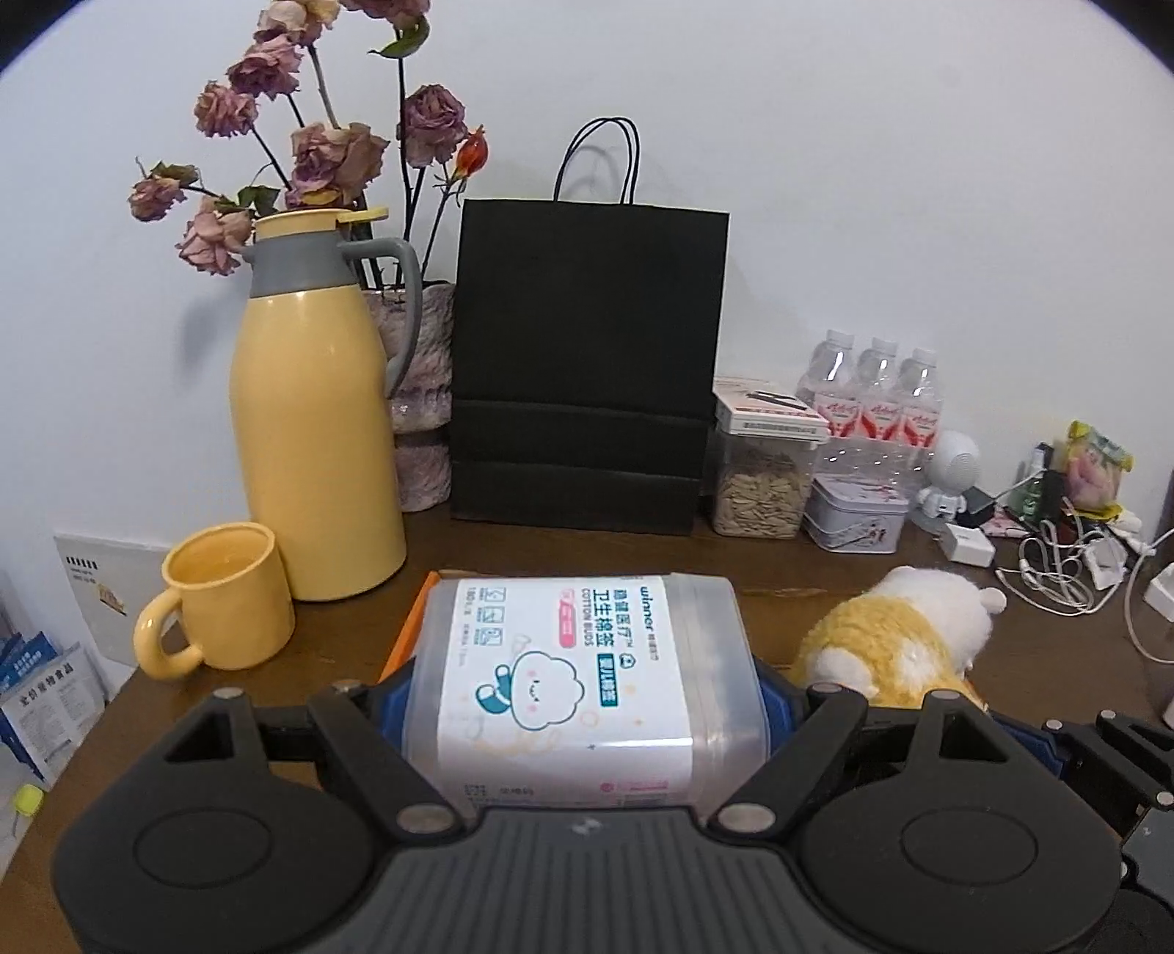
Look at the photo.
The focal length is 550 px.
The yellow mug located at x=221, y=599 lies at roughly 30.4 centimeters from the camera.
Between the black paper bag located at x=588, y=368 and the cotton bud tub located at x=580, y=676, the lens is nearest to the cotton bud tub.
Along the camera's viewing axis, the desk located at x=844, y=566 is 52.3 centimeters out.
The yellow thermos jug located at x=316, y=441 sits 36.4 centimeters from the camera.
